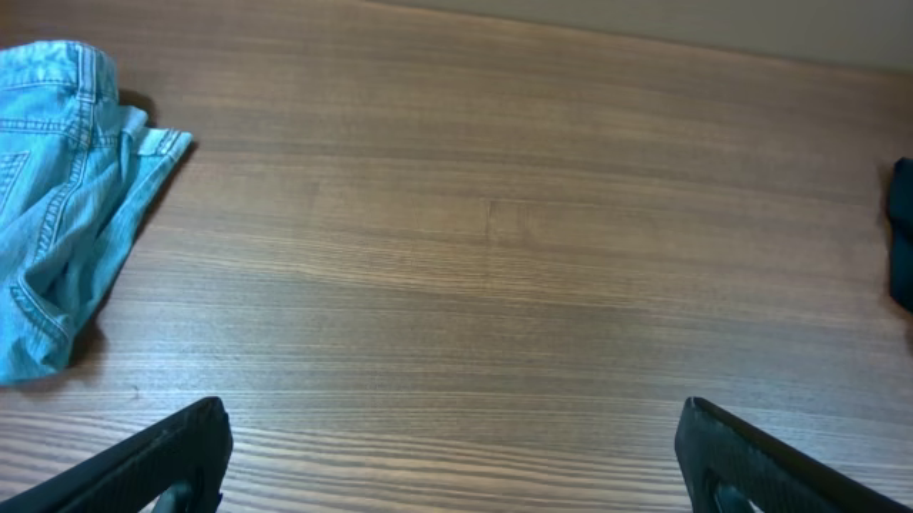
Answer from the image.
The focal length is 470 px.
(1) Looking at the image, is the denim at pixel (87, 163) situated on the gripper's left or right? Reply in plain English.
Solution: Measured against the claw, the denim at pixel (87, 163) lies left.
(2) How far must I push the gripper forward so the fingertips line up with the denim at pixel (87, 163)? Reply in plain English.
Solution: The along-axis distance from the fingertips to the denim at pixel (87, 163) works out to 0.307 meters.
